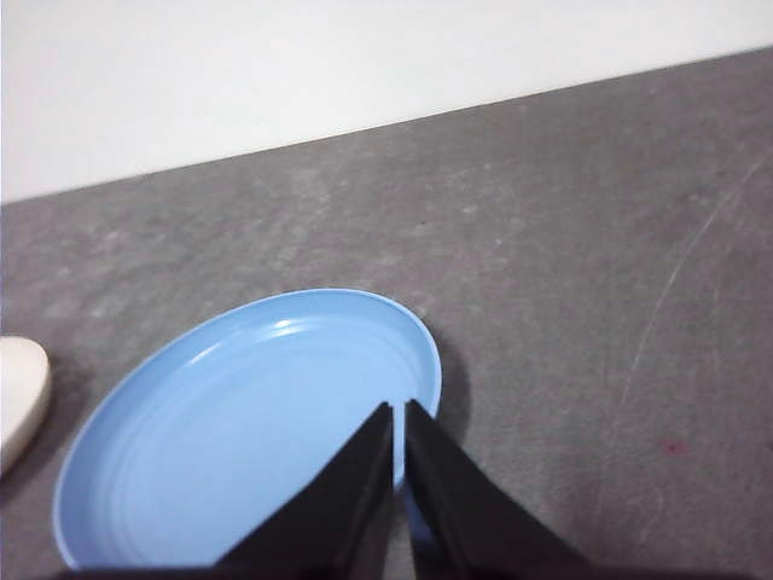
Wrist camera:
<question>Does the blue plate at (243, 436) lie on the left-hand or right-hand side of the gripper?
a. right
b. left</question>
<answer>b</answer>
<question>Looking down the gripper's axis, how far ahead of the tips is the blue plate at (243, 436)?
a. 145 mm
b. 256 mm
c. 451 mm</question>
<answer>a</answer>
